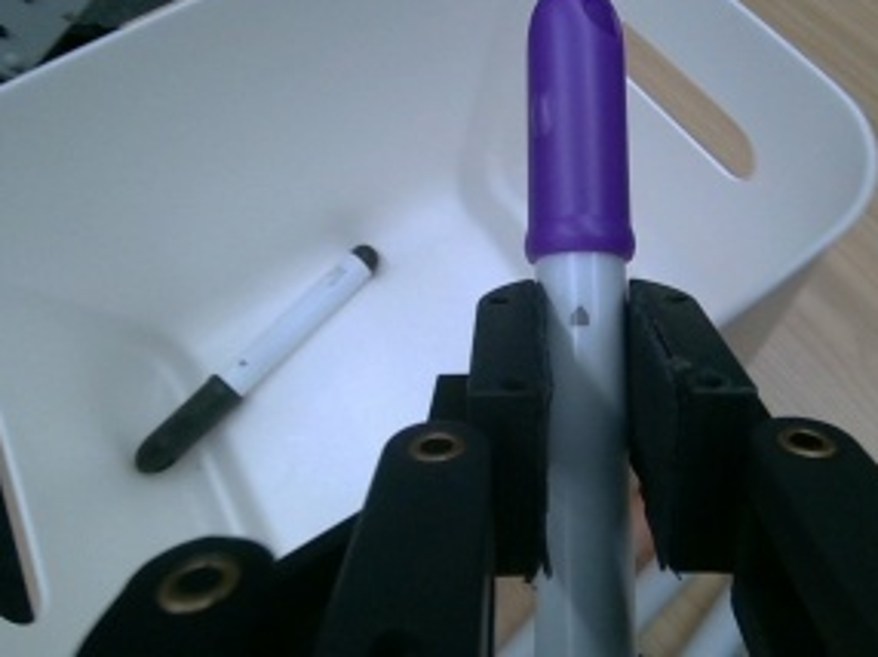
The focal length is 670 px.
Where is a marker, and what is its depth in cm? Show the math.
Position in the image: (228, 388)
Opposite edges: (139, 468), (375, 252)
Size in pixels = √((375 − 139)² + (468 − 252)²) = 320 px
Physical size ≈ 13.1 cm
Depth = focal length × physical size / size in pixels = 670 × 13.1 / 320 = 27.4 cm
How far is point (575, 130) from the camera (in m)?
0.10
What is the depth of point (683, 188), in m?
0.26
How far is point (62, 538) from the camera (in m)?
0.20
